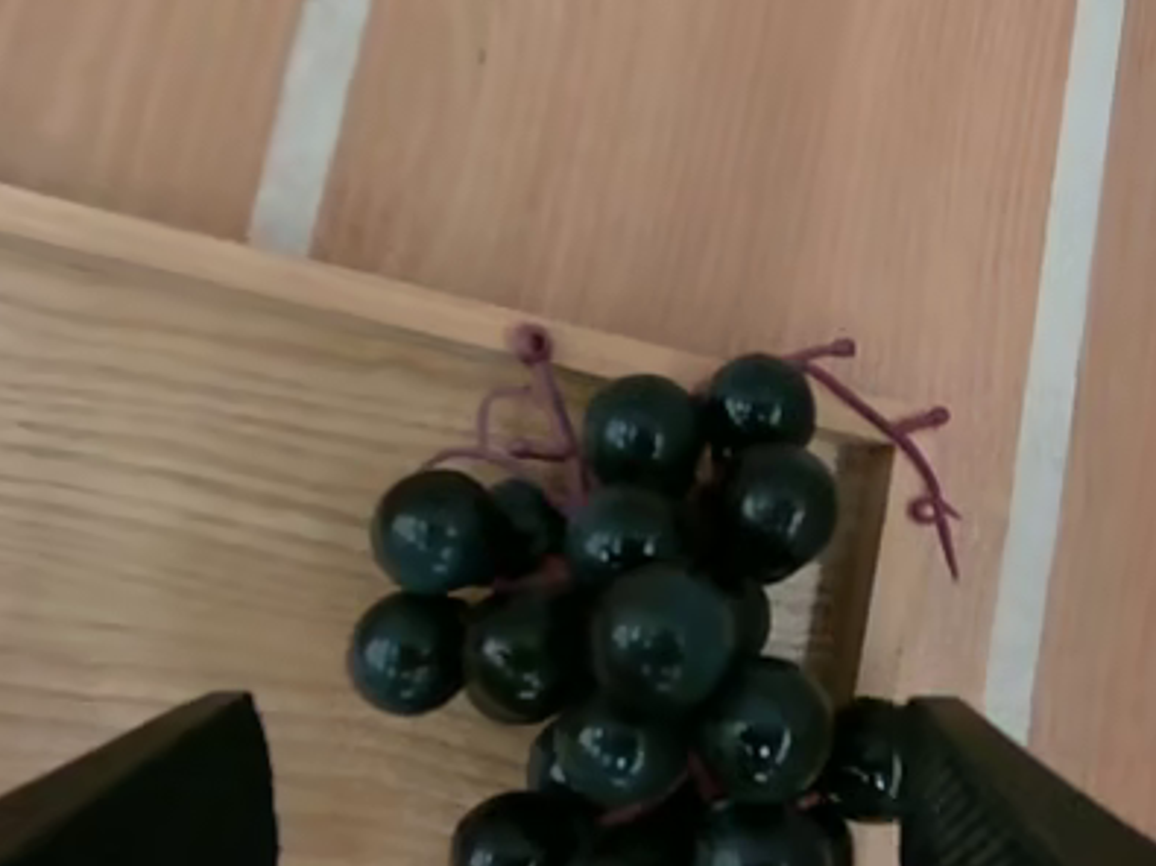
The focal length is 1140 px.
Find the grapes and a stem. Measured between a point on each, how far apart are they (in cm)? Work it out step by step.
Grapes: pixel (662, 633), depth: about 16.0 cm
Stem: pixel (531, 343), depth: about 20.3 cm
Gap across the image: about 5.1 cm
Depth gap = 20.3 - 16.0 = 4.3 cm
Straight-line distance = sqrt(gap across the image^2 + depth gap^2) = sqrt(5.1^2 + 4.3^2) = 6.7 cm
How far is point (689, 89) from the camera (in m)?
0.24
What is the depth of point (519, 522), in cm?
19.1
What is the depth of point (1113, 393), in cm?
25.6
